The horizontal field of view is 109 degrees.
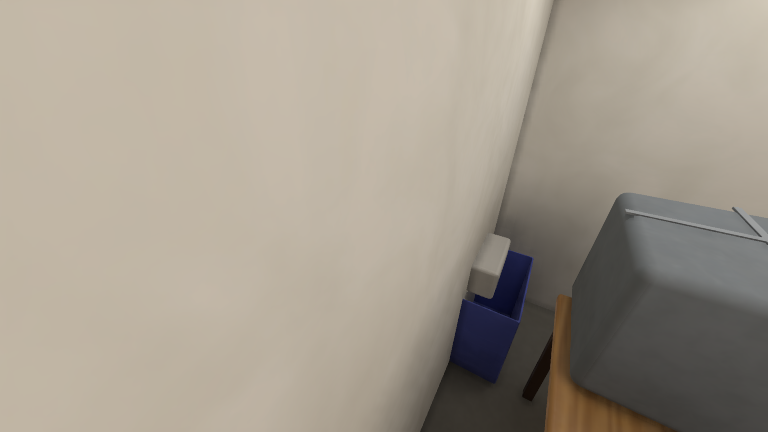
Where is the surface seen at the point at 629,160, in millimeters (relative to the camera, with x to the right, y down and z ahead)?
(1251, -283, 1407)

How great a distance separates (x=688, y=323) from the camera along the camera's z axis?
0.631 metres

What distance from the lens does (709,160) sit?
49.59 inches

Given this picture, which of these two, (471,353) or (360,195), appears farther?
(471,353)

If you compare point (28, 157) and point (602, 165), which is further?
point (602, 165)

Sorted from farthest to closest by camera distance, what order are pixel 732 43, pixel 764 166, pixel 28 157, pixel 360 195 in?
pixel 764 166, pixel 732 43, pixel 360 195, pixel 28 157

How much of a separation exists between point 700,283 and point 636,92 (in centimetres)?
110.5

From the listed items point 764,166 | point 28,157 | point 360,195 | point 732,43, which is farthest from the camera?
point 764,166

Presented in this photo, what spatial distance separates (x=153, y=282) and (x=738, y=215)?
1370 mm

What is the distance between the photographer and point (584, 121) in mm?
1429

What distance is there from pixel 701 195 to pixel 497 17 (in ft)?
5.033

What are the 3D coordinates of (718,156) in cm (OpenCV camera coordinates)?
(150.2, -26.7, 123.9)

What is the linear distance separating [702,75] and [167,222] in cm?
186.5

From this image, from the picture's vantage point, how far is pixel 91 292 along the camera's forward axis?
12.4 centimetres

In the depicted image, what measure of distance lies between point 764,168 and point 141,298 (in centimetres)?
206.0

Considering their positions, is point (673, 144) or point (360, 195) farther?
point (673, 144)

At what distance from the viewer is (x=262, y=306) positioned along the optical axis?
217 mm

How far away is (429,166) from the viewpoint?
0.457 metres

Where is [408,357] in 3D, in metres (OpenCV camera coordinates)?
(0.063, 0.364, 0.710)

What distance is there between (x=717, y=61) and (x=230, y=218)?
184.4cm

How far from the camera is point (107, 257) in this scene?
0.126 meters

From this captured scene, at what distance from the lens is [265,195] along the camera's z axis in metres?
0.191

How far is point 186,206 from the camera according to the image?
0.488ft
